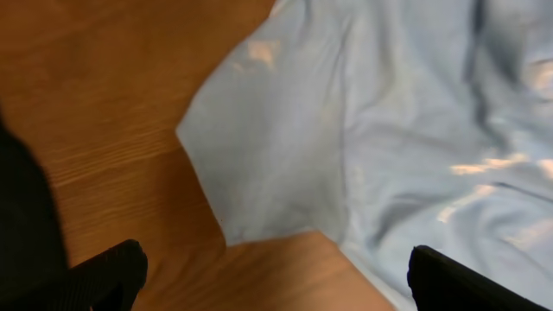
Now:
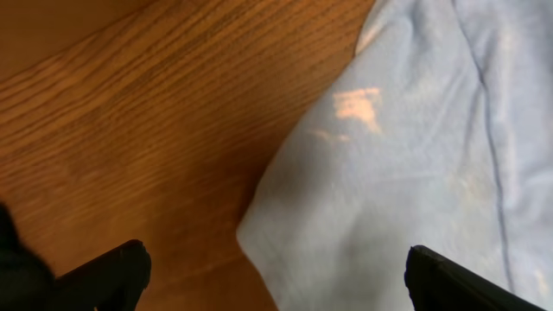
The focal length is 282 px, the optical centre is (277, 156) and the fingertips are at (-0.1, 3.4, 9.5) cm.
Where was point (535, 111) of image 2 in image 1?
[368, 70]
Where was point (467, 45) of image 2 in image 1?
[336, 24]
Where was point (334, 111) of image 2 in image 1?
[248, 52]
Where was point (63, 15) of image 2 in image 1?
out of view
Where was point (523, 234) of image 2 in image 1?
[352, 143]
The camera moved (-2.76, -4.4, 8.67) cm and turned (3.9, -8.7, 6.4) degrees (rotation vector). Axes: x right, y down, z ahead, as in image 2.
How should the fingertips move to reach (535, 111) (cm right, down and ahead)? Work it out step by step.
In image 1: (368, 70)
Lens distortion: small
Corrected for the turn = (368, 70) rotated by (-3.9, 8.7, -6.4) degrees = (406, 74)
Parallax in x = 406 - 535 = -129 px
Pixels from centre = 406 - 277 = 129 px
Depth = (focal length * move right - pixels from centre * move ahead) / parallax = (282 * (-2.76) - 129 * 8.67) / (-129) = (-778.32 - 1118.43) / (-129) = -1896.75 / (-129) = 14.7 cm
Right of the camera: about 13.6 cm
Down from the camera: about -2.3 cm
From the fingertips = (right, down, depth) - fingertips = (13.6, -2.3, 14.7) - (-0.1, 3.4, 9.5) = (13.7, -5.7, 5.2) cm
Between the fingers? no
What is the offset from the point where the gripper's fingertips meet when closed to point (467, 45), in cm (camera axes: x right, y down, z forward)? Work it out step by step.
In image 1: (336, 24)
Lens distortion: small
Corrected for the turn = (336, 24) rotated by (-3.9, 8.7, -6.4) degrees = (365, 34)
Parallax in x = 365 - 467 = -102 px
Pixels from centre = 365 - 277 = 88 px
Depth = (focal length * move right - pixels from centre * move ahead) / parallax = (282 * (-2.76) - 88 * 8.67) / (-102) = (-778.32 - 762.96) / (-102) = -1541.28 / (-102) = 15.1 cm
Right of the camera: about 10.4 cm
Down from the camera: about -6.0 cm
From the fingertips = (right, down, depth) - fingertips = (10.4, -6.0, 15.1) - (-0.1, 3.4, 9.5) = (10.5, -9.4, 5.6) cm
Between the fingers? no
